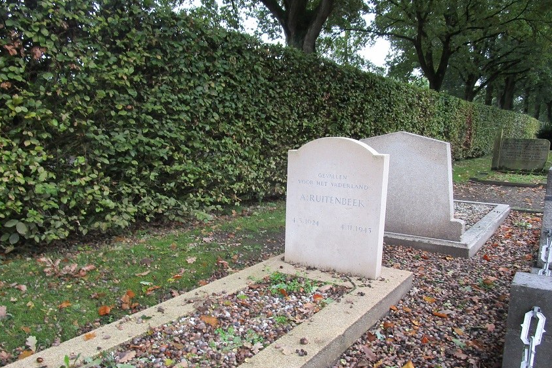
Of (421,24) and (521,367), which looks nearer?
(521,367)

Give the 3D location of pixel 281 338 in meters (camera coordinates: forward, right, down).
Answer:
(2.86, 0.04, 1.12)

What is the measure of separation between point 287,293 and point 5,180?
3.11 m

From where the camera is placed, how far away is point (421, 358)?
301 cm

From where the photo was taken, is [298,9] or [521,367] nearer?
[521,367]

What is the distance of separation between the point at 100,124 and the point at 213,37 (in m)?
2.39

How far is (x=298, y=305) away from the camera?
349cm

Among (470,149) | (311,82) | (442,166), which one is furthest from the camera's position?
(470,149)

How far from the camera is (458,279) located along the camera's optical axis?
4.73 meters

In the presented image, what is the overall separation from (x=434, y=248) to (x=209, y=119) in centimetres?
391

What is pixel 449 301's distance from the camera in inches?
161

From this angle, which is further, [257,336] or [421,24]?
[421,24]

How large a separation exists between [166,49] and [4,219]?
306 centimetres

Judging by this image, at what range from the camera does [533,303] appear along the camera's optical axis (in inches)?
85.4

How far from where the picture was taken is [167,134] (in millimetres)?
5678

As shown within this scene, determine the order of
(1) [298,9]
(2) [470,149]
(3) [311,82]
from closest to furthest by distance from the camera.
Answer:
(3) [311,82] → (1) [298,9] → (2) [470,149]

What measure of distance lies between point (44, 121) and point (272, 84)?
4.23m

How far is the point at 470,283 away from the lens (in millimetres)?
4591

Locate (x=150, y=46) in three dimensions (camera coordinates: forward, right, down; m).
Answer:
(5.58, -1.76, -1.92)

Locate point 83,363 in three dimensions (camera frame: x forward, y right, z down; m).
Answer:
(2.43, -1.21, 1.13)

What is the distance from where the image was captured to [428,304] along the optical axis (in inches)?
157

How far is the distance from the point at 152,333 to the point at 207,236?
290 cm

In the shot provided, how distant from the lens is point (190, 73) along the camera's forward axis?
20.1 ft
